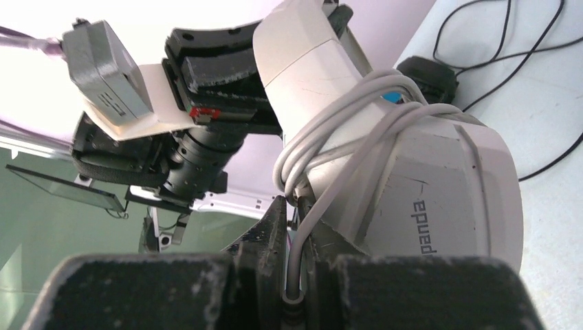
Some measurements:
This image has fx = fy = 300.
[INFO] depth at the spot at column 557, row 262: 11.7 in
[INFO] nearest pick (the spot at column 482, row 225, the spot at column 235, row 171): the spot at column 482, row 225
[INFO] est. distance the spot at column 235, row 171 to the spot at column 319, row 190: 30.4 in
